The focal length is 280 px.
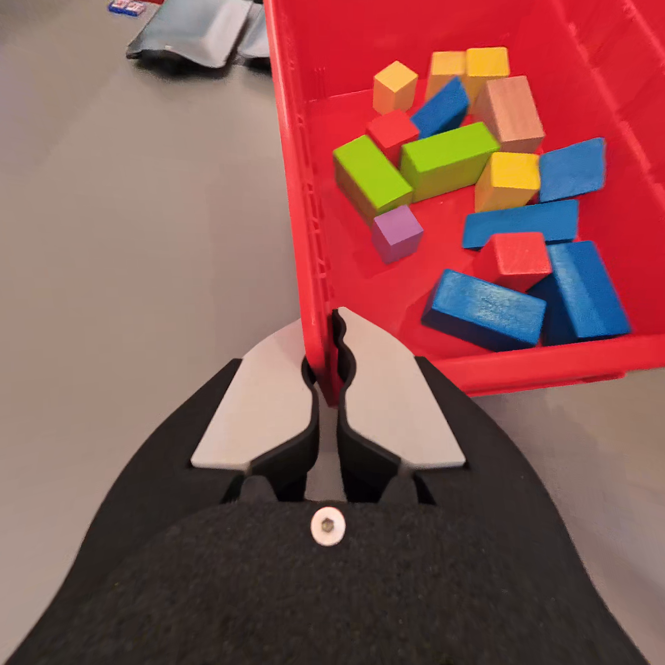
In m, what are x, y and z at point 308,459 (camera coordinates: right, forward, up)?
(-0.006, 0.075, -0.034)

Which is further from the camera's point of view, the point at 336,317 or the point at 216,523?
the point at 336,317

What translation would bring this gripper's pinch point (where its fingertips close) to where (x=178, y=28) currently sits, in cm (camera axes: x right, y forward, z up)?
(-18.6, 19.6, 36.0)

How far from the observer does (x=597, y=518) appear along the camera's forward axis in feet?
0.59

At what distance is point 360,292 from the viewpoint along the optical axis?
7.76 inches

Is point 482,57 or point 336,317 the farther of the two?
point 482,57

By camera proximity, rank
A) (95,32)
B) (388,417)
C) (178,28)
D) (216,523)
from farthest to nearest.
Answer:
(95,32)
(178,28)
(388,417)
(216,523)

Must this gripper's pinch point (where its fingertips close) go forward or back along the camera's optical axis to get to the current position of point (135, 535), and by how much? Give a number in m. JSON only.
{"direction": "back", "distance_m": 0.092}

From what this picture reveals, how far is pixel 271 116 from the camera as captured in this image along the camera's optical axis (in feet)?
1.05

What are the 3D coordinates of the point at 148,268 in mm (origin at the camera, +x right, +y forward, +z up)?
(-147, 223, 51)

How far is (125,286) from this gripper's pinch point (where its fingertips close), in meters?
0.17

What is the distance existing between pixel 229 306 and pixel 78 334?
0.336 feet

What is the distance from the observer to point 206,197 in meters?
0.26

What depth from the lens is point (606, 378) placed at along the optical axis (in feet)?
0.48

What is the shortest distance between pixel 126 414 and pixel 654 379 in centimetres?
39.7

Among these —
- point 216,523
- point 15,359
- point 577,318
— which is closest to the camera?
point 216,523

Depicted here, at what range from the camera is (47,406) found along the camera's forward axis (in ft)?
0.57

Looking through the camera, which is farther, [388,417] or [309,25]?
[309,25]

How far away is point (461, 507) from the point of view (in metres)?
0.06

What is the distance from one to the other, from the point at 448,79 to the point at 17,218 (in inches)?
14.42

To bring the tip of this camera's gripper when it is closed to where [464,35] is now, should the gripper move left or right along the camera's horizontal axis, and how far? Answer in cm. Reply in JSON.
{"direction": "right", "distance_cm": 10.9}

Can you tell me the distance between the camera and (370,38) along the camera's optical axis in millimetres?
223

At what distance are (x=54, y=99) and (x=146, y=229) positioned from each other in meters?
0.22

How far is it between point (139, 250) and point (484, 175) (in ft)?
0.89

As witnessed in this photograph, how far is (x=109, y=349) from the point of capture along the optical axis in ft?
0.64

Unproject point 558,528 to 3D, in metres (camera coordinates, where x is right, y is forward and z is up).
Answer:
(0.043, 0.052, -0.037)

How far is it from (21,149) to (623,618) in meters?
0.58
